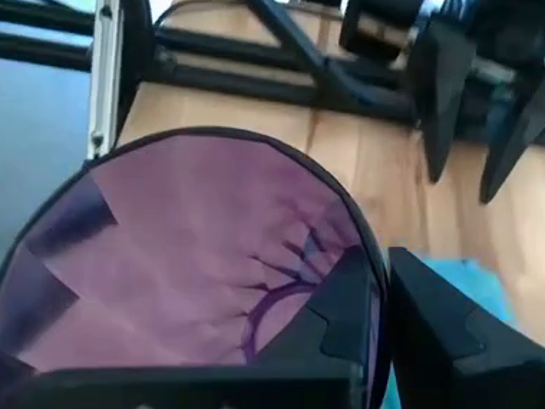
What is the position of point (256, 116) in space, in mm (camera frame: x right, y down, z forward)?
(-16, -96, 514)

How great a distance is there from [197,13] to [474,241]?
418 mm

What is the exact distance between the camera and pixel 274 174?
129 millimetres

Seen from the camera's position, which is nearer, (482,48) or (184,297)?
(184,297)

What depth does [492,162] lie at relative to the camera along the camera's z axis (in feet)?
0.874

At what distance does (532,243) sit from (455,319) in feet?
1.519

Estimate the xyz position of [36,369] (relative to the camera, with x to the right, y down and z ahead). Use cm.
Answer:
(-5.9, 4.2, 12.8)

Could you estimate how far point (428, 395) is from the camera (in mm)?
67

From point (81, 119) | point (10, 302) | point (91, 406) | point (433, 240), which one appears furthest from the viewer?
point (81, 119)

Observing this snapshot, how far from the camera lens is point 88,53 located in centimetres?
51.7

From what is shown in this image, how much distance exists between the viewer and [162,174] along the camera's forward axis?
0.450ft

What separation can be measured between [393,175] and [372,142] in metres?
0.047

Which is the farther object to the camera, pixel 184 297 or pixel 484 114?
pixel 484 114

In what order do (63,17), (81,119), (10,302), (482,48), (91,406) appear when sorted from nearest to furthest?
1. (91,406)
2. (10,302)
3. (482,48)
4. (63,17)
5. (81,119)

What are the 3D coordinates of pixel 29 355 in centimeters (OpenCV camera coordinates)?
(-6.1, 3.8, 12.9)

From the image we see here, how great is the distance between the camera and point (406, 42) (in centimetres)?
27.4

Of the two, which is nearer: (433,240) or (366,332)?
(366,332)

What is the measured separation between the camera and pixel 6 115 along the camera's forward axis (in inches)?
60.23

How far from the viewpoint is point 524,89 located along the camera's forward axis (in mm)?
266

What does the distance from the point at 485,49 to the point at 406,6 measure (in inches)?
2.22

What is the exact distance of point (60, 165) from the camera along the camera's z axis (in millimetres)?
1449

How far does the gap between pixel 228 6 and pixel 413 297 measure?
1.902 feet

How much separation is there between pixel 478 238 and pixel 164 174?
405 mm
